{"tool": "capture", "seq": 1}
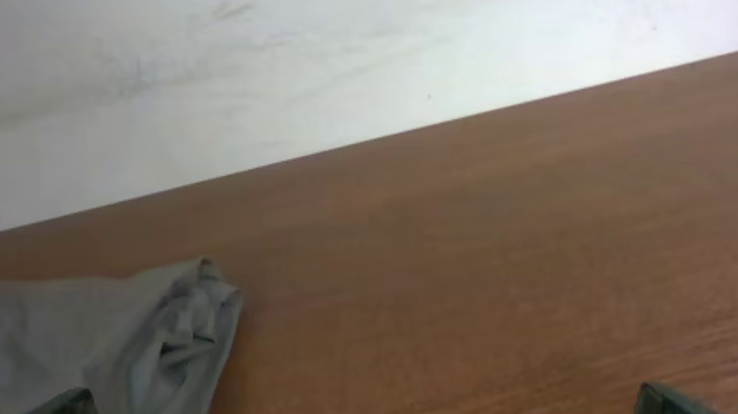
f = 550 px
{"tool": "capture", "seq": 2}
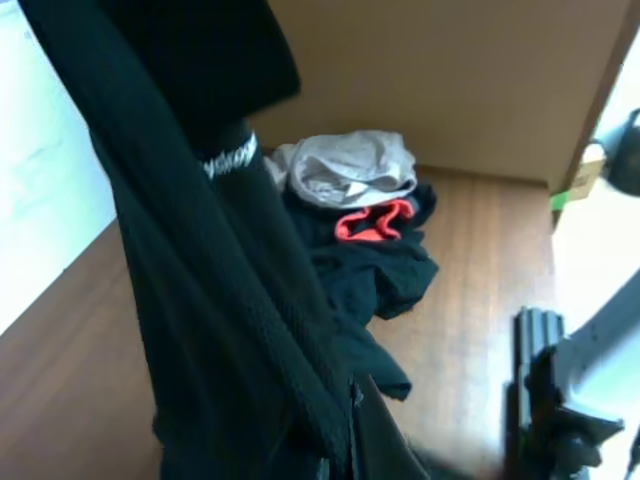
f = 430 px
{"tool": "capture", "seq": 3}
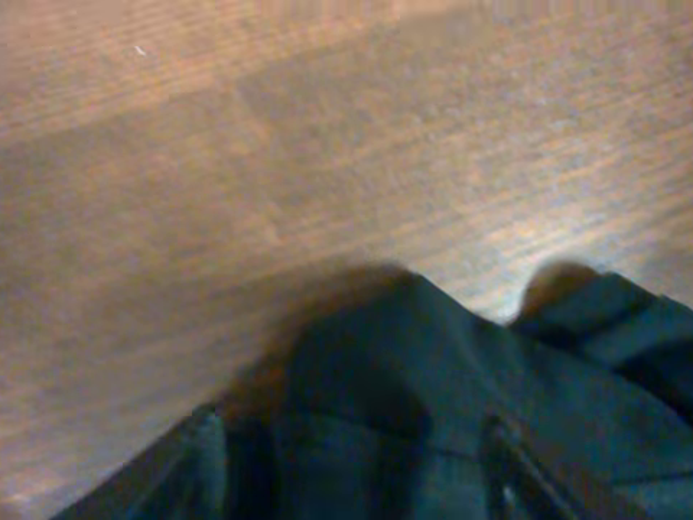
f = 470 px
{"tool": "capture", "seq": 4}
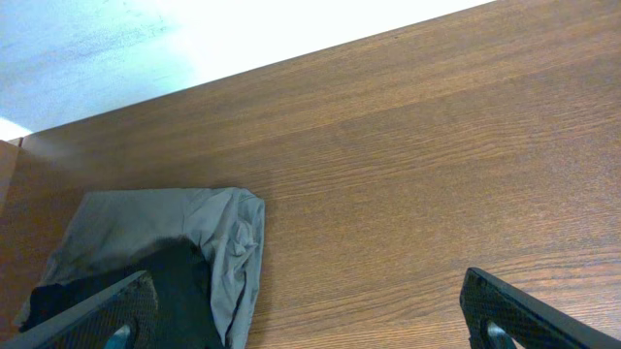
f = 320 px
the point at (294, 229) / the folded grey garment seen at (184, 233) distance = 0.143 meters
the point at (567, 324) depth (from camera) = 0.061 meters
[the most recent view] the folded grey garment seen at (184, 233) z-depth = 0.411 meters
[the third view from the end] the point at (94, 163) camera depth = 0.782 meters
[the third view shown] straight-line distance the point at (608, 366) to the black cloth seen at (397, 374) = 0.071 meters
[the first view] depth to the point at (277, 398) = 0.325 meters
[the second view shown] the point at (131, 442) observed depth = 0.536 meters
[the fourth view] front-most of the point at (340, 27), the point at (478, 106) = the point at (478, 106)
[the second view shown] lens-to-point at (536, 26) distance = 0.673 meters
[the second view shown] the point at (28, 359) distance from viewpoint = 0.636 meters
